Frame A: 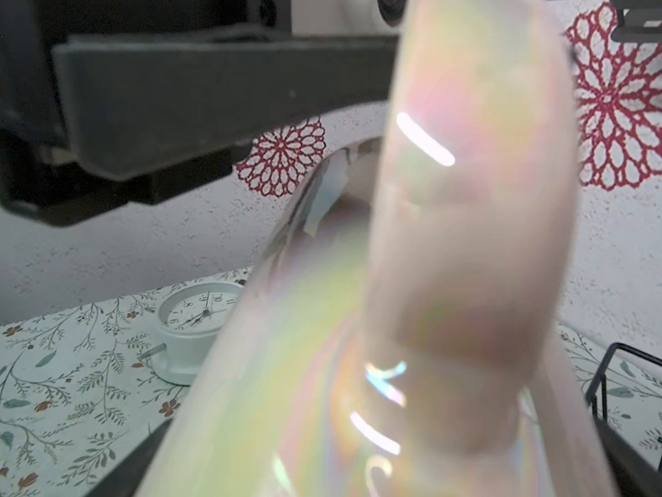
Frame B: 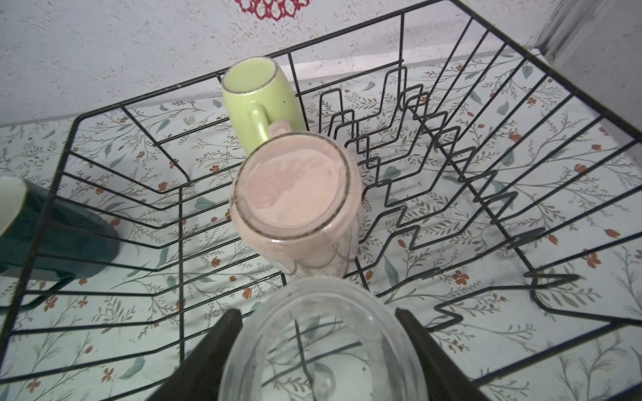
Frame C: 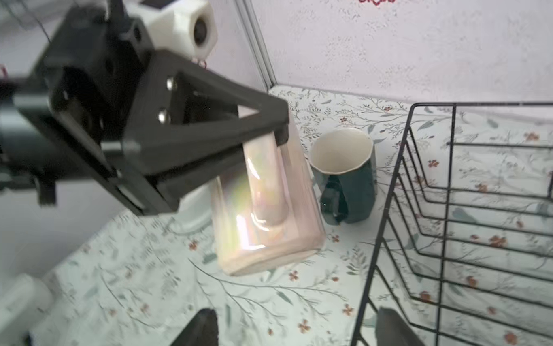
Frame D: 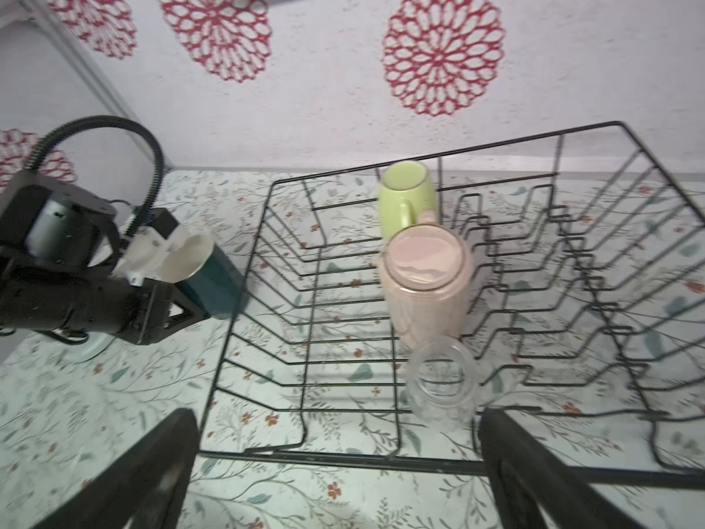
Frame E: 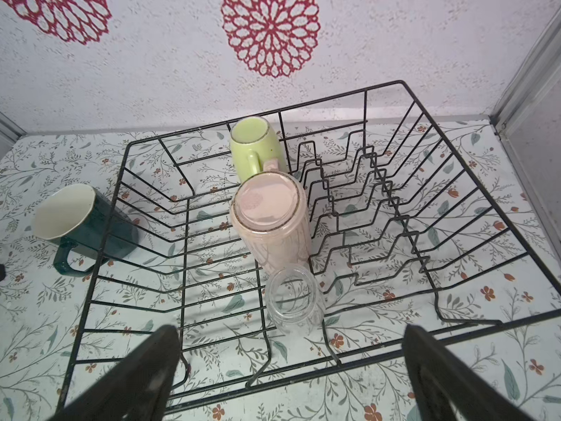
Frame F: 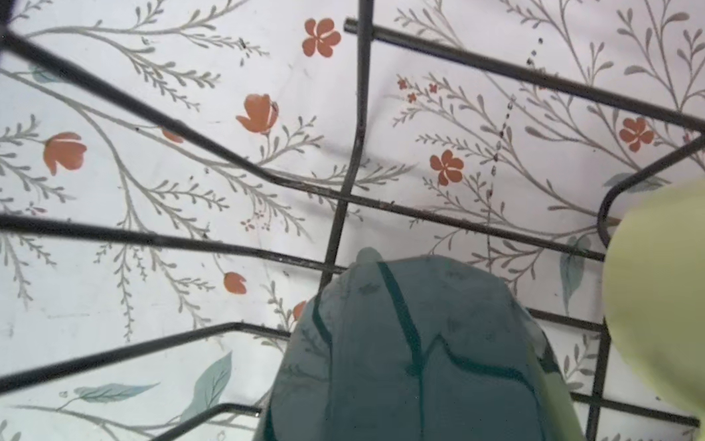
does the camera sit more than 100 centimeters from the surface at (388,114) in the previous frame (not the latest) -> nope
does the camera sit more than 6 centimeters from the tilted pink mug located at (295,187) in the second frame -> yep
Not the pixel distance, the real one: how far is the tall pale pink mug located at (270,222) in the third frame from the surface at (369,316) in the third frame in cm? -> Looks like 21.0 centimeters.
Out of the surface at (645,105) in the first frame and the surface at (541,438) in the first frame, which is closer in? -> The surface at (541,438) in the first frame sits closer.
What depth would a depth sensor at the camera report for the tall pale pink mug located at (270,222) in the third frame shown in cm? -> I'd estimate 17.3 centimeters.
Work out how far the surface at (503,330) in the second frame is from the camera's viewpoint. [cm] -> 20.8 centimeters, roughly.
